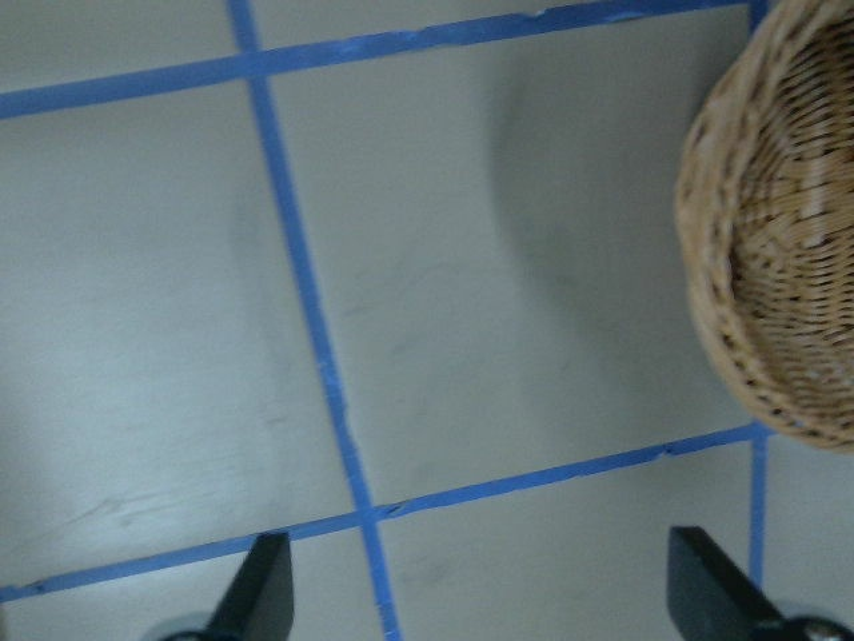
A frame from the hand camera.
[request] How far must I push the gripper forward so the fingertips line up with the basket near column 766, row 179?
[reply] 159 millimeters.
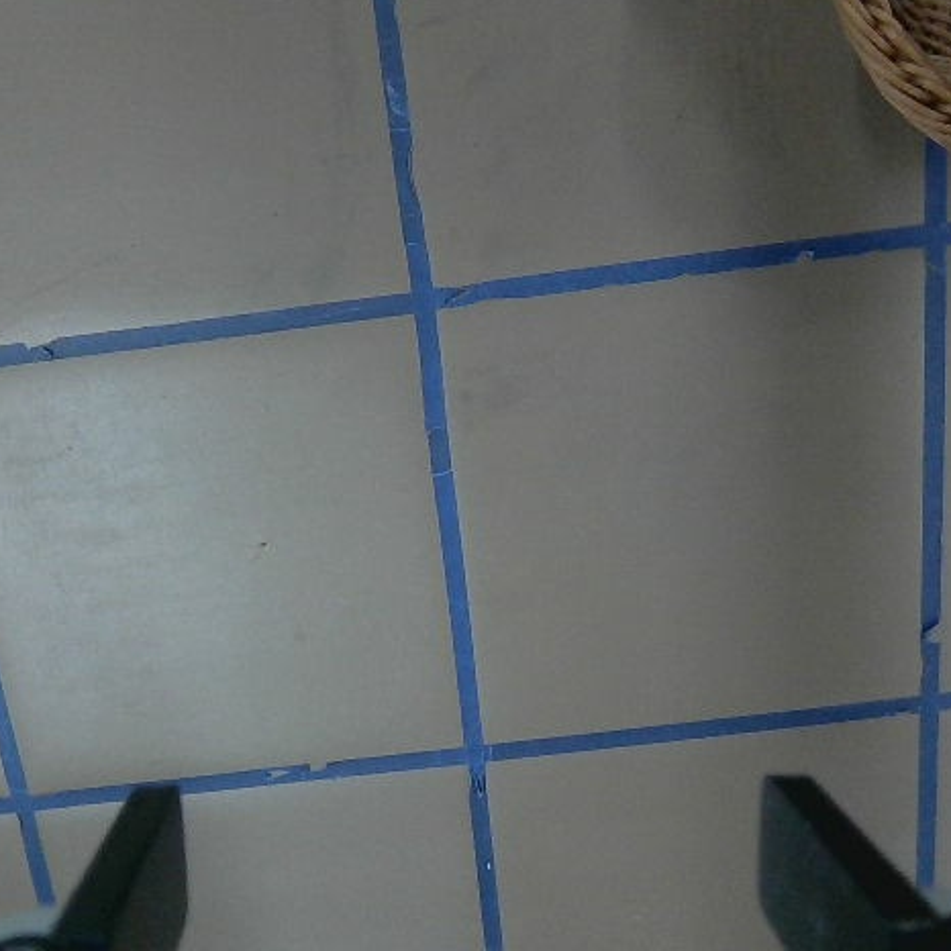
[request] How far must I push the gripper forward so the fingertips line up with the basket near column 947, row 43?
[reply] 265 millimeters.
